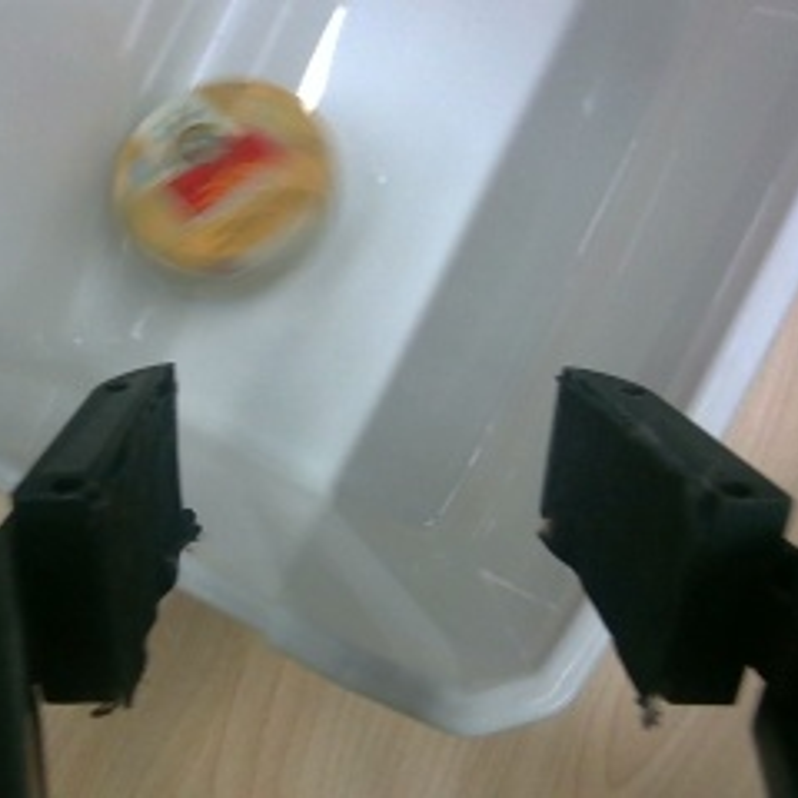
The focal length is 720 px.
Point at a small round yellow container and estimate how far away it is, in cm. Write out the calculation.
Position in the image: (224, 174)
Opposite edges: (114, 205), (327, 152)
Size in the image = √((327 − 114)² + (205 − 152)²) = 219 px
Physical size ≈ 7.4 cm
Distance = focal length × physical size / size in the image = 720 × 7.4 / 219 = 24.3 cm
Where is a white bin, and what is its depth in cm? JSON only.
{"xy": [600, 151], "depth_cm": 24.7}
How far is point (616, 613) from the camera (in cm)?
8.8
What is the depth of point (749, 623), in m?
0.075
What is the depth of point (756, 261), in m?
0.124
